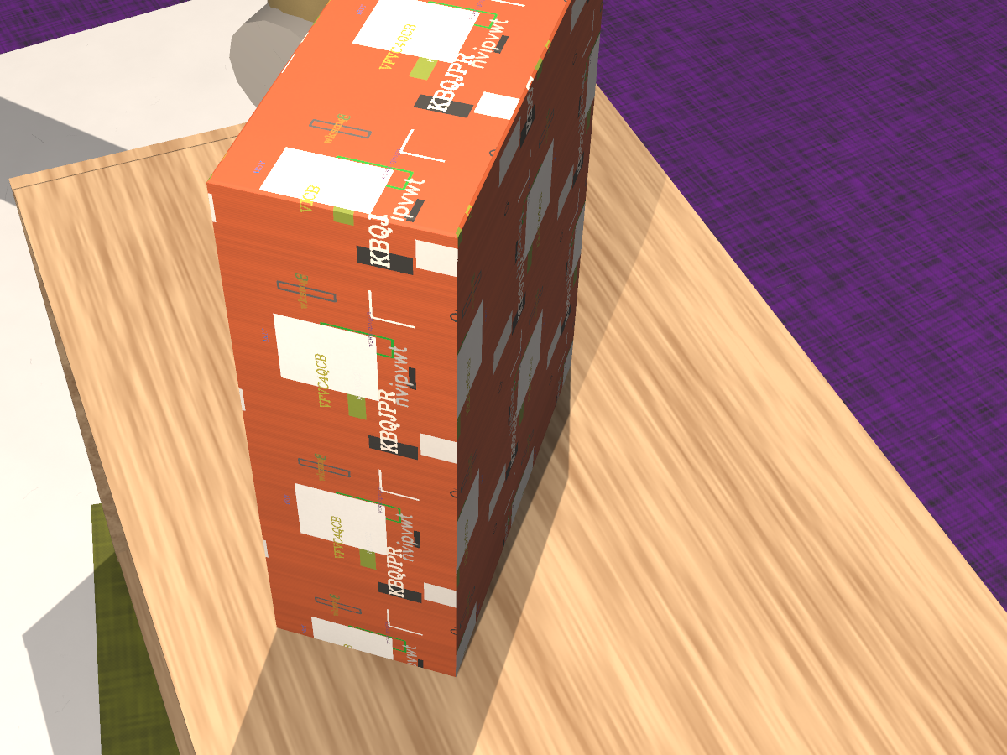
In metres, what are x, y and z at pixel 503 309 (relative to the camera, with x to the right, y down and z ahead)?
(0.000, -0.020, 0.441)

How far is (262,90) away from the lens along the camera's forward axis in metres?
0.998

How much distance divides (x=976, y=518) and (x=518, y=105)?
1.491m

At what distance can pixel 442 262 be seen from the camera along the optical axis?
369 mm

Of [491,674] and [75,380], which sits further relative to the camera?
[75,380]

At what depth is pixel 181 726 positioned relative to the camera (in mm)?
812

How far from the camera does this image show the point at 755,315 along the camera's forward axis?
0.636 m

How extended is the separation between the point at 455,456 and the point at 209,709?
0.147 metres

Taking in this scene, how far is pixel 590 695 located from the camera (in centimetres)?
50.9

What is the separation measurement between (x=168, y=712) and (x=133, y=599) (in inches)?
3.16

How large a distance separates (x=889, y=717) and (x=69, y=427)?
624mm

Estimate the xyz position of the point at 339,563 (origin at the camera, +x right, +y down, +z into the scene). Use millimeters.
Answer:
(-53, 60, 481)

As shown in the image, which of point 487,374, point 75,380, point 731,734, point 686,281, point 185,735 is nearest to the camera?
point 487,374

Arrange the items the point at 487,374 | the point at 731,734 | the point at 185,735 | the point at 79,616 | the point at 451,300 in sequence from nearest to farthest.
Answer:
the point at 451,300
the point at 487,374
the point at 731,734
the point at 185,735
the point at 79,616

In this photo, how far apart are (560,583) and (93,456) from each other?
37.7 cm

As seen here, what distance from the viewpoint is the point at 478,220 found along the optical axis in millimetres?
379

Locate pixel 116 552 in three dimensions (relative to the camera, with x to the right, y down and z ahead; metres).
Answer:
(-0.232, 0.105, 0.887)

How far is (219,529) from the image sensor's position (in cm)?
55.2

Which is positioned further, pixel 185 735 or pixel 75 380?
pixel 185 735

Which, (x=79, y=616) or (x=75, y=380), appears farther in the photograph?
(x=79, y=616)

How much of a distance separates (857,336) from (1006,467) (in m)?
0.264

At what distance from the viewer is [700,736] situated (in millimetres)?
500

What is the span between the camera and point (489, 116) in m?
0.393
